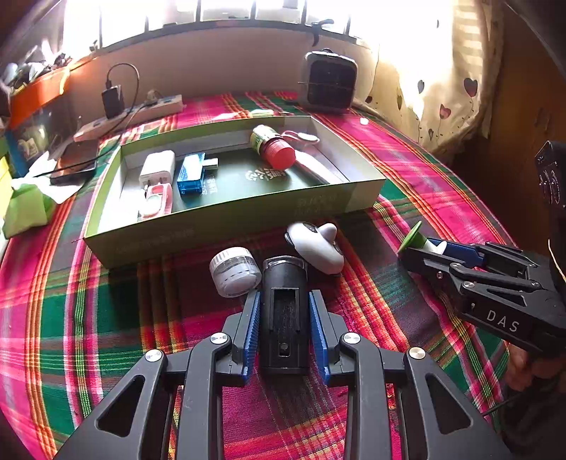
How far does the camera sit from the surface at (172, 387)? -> 60 mm
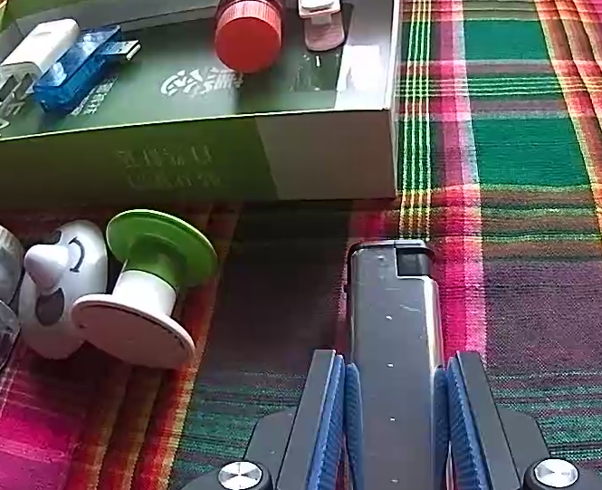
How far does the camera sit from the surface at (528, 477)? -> 74 mm
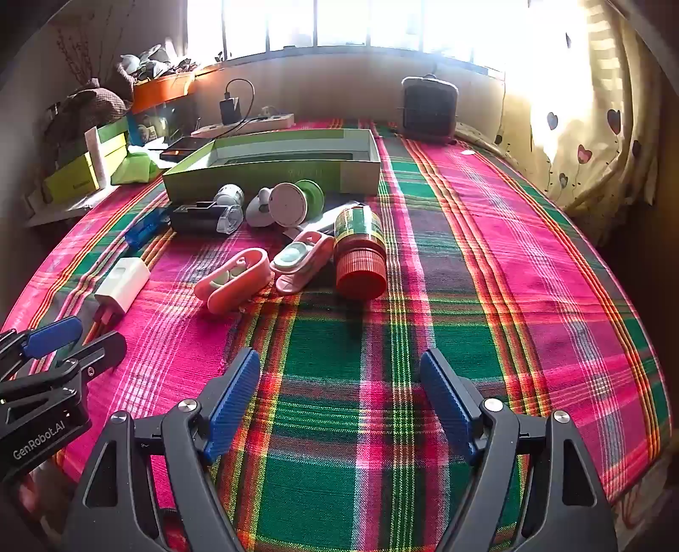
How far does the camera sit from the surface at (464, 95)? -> 495 mm
